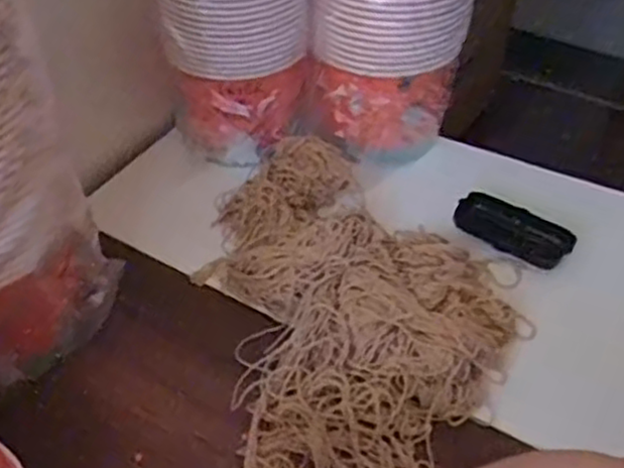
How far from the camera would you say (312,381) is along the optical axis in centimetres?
60.3

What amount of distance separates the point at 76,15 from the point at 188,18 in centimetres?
13.4

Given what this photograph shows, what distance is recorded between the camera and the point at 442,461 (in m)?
0.598

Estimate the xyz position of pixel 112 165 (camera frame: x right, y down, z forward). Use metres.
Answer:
(-0.243, -0.083, 0.849)

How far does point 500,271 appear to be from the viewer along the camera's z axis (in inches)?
29.03

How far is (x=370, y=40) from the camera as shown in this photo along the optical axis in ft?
2.478

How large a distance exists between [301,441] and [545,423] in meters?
0.294

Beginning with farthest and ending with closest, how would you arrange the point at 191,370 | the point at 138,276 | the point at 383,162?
the point at 383,162
the point at 138,276
the point at 191,370

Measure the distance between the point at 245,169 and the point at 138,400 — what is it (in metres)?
0.322

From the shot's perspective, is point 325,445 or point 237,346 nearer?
point 325,445

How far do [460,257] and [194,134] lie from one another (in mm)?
320

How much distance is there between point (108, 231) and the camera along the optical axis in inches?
29.68

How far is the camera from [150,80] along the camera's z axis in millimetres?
774

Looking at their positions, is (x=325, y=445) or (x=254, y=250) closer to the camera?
(x=325, y=445)

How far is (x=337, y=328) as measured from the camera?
618 mm

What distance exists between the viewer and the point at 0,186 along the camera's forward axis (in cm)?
46.9

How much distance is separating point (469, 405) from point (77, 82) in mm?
532

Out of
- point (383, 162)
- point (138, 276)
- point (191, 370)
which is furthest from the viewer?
point (383, 162)

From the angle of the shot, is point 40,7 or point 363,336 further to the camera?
point 40,7

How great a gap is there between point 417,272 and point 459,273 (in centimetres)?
4.9

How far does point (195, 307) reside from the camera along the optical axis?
2.302ft

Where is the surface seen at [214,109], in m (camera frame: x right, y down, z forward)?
(-0.107, -0.136, 0.772)

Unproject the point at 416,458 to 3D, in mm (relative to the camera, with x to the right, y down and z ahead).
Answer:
(78, 171, 591)
